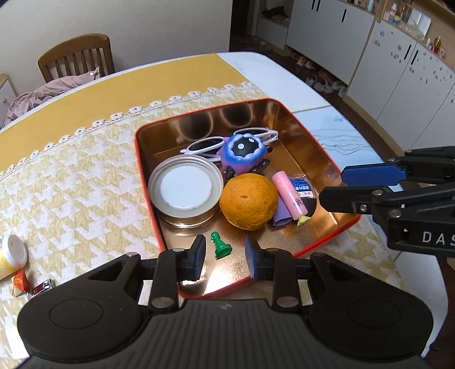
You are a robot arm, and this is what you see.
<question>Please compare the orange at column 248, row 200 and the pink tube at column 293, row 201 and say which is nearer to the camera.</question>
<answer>orange</answer>
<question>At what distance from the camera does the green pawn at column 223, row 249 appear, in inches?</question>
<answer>7.5</answer>
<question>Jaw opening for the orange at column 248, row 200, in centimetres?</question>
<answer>5.0</answer>
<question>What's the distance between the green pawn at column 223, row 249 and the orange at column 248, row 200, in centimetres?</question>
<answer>5.2</answer>
